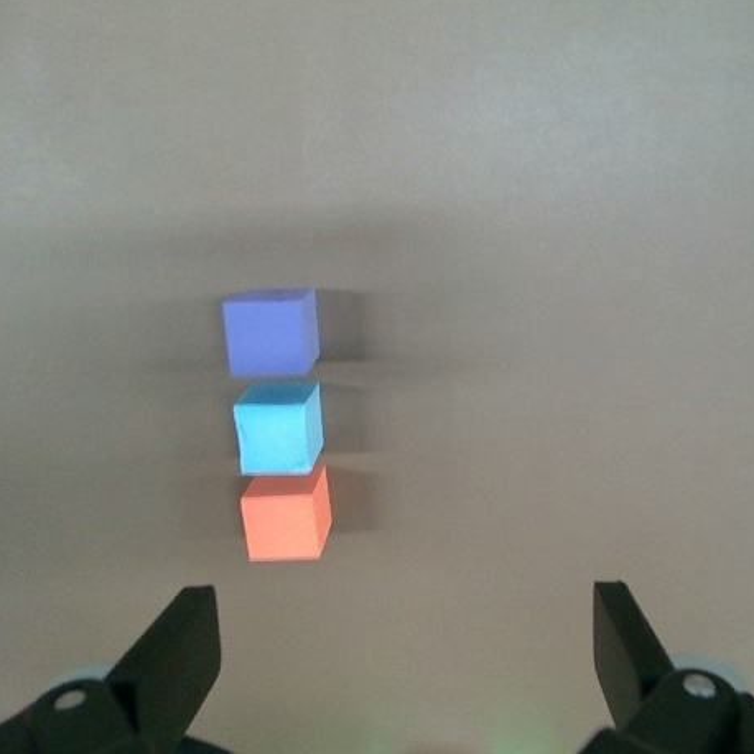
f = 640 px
How far should the end effector advance along its axis to be level with the orange block @ x=285, y=507, in inches? No need to be exact. Tell me briefly. About 15in, forward only.
Sideways adjustment for the purple block @ x=270, y=325, in inches? No need to be exact. Tell me briefly. 5in to the left, more or less.
What lateral correction lines the TCP up with the blue block @ x=277, y=415, in inches? No need to be exact. Tell me briefly. Something like 5in to the left.
how much do we shift the wrist sideways to center the fingers on the orange block @ x=285, y=507
[inches] No need to be exact. Tell me briefly. My estimate is 5in to the left.
What distance along the pointing axis separates the jaws from the purple block @ x=270, y=325, in inches? No need to be exact. Tell me briefly. It's 13in.
Forward gap along the gripper's axis between gripper tips and the blue block @ x=277, y=415, in inches? No need to be exact. Tell me briefly. Approximately 14in.
Wrist camera view: which way, up or down, to aim the gripper at the purple block @ x=270, y=325? Tell me briefly. Needs to go up.
